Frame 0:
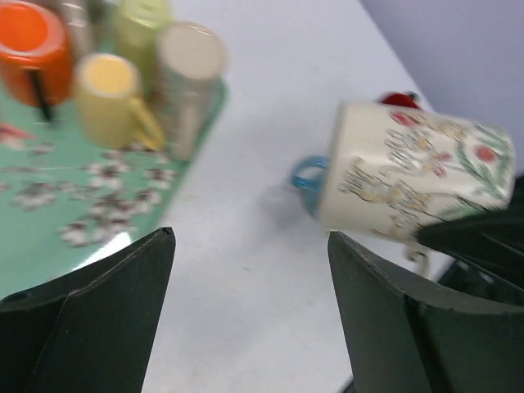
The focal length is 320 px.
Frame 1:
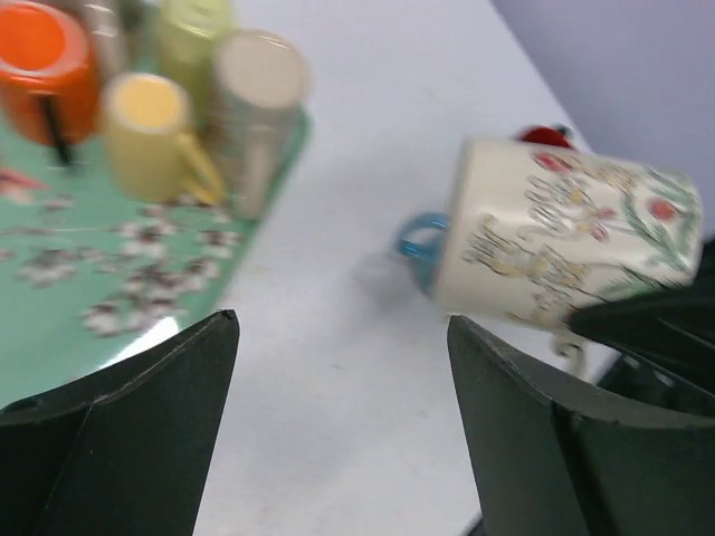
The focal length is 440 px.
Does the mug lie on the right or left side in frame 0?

left

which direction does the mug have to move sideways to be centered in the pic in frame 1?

right

